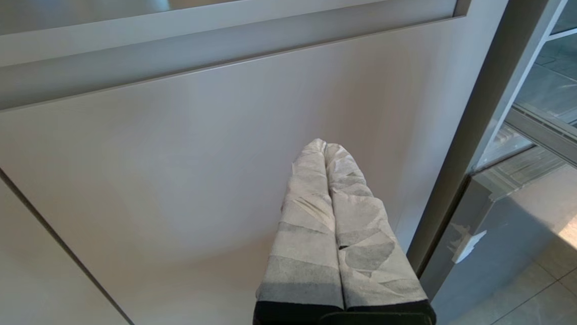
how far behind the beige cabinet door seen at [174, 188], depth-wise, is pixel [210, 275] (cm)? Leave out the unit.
11.4
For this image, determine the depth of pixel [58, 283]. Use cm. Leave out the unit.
33.5
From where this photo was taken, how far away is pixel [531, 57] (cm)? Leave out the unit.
42.8
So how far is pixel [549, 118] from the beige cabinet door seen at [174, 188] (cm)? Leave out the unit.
52.8
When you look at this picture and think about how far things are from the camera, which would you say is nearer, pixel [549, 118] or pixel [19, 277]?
pixel [19, 277]
